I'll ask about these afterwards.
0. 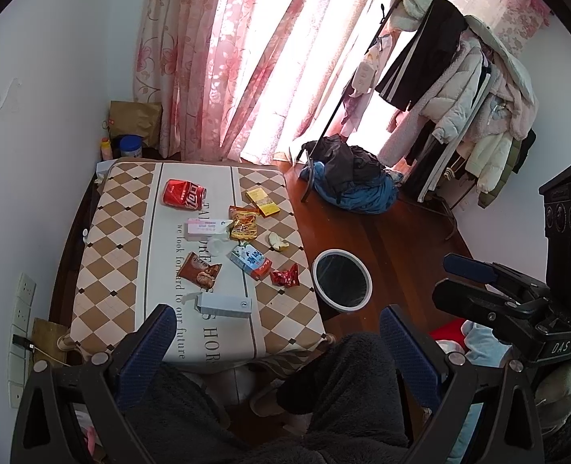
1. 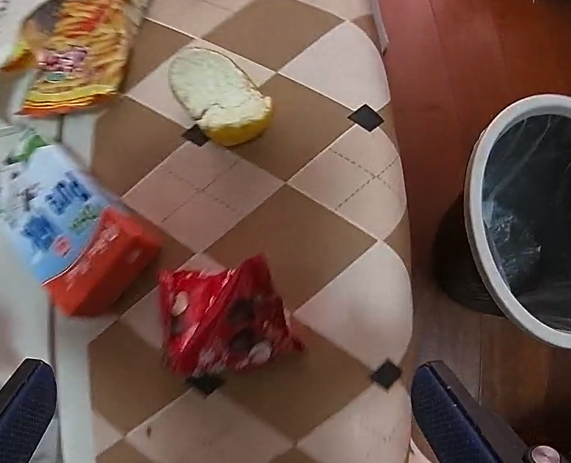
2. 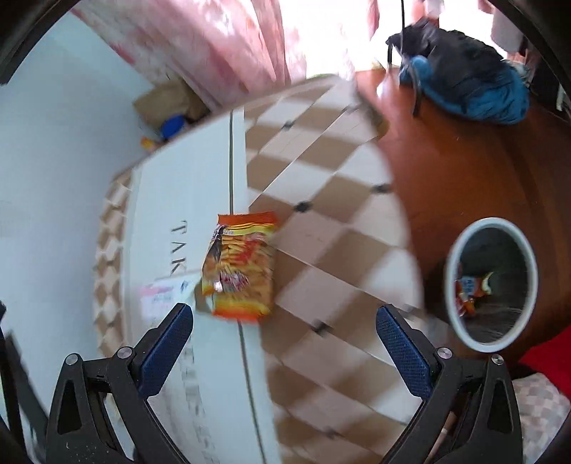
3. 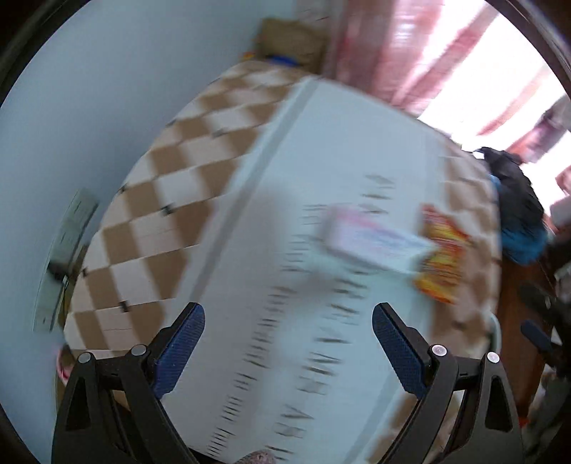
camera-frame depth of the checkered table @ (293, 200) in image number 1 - 20 centimeters
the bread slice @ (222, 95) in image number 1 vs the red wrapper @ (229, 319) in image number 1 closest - the red wrapper
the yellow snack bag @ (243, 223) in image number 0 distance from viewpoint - 64 centimeters
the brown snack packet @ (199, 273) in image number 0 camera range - 50 centimeters
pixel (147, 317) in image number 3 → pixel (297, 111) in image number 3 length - 34 centimeters
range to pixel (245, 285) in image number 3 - 21 centimeters
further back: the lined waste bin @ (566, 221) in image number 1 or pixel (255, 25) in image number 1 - the lined waste bin @ (566, 221) in image number 1
